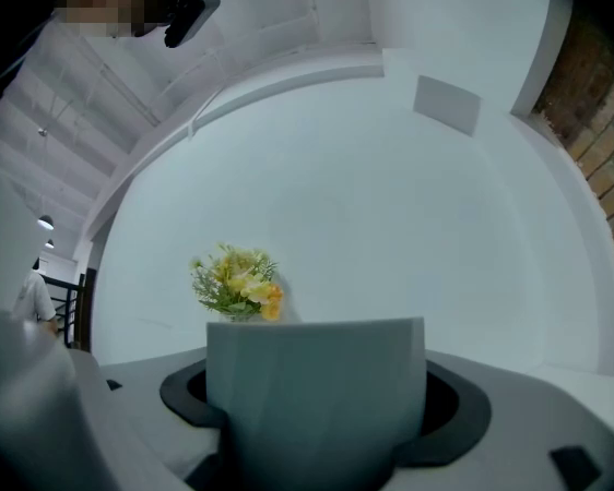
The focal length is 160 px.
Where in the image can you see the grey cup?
[313,399]

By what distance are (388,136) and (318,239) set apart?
0.402 m

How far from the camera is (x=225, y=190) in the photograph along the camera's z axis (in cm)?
52.5

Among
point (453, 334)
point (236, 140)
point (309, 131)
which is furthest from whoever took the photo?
point (236, 140)

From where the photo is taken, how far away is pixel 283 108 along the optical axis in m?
0.667

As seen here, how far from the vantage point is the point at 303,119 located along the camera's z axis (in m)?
0.577

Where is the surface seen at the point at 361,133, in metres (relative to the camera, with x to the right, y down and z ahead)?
(0.167, -0.363, 0.461)

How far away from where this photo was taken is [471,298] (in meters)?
0.225

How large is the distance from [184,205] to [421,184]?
0.808 meters

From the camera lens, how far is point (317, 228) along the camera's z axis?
0.371 m

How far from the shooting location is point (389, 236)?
31.9 cm

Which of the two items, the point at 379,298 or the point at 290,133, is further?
the point at 290,133

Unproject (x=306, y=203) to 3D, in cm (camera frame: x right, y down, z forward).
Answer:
(-0.2, -10.5, 40.6)

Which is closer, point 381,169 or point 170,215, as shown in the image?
point 381,169

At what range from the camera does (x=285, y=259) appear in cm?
36.4

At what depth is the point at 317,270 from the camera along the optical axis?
335 mm

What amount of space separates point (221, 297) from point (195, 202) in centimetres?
47.1

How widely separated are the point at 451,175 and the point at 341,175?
0.989ft
